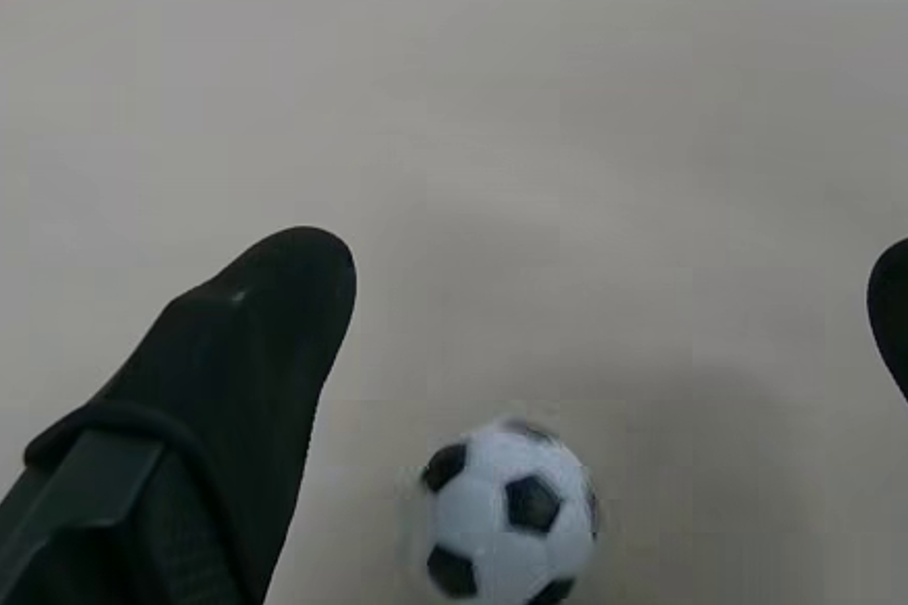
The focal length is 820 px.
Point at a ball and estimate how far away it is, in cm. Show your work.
Location: (508, 525)
Edge pixels: (416, 571), (592, 479)
Size in the image = sqrt((592 - 416)^2 + (571 - 479)^2) = 199 px
True size: about 2.3 cm
Depth = focal length * true size / size in the image = 820 * 2.3 / 199 = 9.5 cm
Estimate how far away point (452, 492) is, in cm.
9.6
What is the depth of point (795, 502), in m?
0.104
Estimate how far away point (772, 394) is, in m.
0.117
